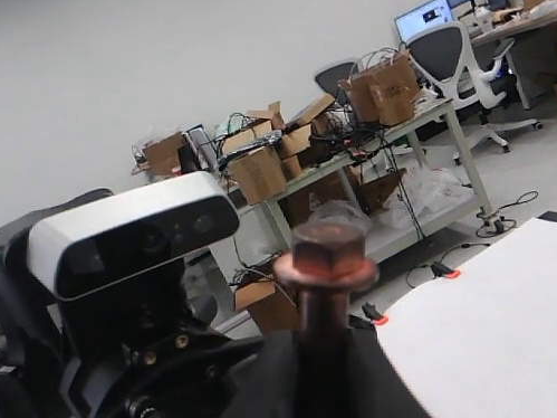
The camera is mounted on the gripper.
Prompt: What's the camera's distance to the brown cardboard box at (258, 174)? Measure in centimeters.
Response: 222.7 centimeters

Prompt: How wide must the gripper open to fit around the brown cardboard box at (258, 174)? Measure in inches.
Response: 7.8 inches

